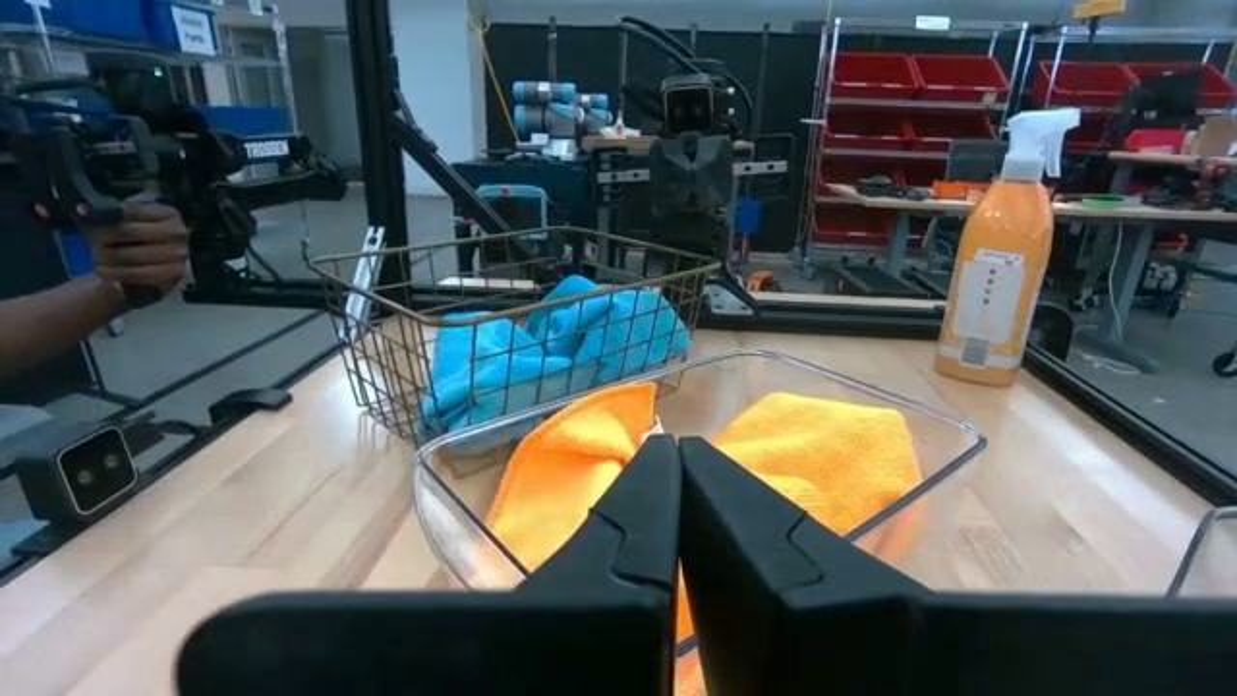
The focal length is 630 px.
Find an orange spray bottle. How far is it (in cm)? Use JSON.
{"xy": [1007, 232], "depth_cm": 56.3}
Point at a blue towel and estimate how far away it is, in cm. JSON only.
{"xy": [509, 366], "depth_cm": 45.4}
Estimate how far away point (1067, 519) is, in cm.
40.7
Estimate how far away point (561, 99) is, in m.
2.750
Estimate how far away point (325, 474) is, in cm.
43.2
